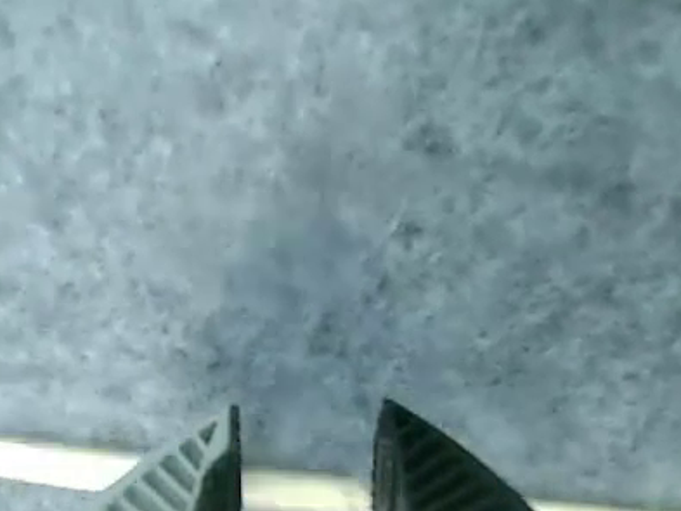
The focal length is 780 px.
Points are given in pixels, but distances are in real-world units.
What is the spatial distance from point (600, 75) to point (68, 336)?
0.085 metres

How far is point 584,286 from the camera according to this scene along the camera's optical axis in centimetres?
12.0

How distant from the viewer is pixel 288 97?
107 millimetres

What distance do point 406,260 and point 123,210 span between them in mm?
42

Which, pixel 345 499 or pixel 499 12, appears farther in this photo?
pixel 345 499

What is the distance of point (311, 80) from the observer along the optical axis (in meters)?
0.107

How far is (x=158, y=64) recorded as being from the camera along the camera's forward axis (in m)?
0.105

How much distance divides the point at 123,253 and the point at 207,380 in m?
0.024

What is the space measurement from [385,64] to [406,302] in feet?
0.114

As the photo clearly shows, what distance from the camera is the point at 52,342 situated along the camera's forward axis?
117 millimetres

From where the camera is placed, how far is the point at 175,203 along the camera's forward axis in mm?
111

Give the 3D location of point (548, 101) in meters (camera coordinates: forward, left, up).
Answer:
(0.110, -0.028, 0.021)

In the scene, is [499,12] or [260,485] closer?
[499,12]

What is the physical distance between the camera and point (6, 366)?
0.118 m

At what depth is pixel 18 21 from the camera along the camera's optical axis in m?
0.102

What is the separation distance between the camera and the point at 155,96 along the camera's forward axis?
0.106 meters

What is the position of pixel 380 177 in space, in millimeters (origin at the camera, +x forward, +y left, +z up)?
(112, -6, 11)

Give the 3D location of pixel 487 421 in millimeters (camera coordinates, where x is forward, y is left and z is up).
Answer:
(127, -24, -27)

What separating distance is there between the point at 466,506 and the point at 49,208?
0.232 feet

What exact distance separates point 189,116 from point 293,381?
1.71 inches
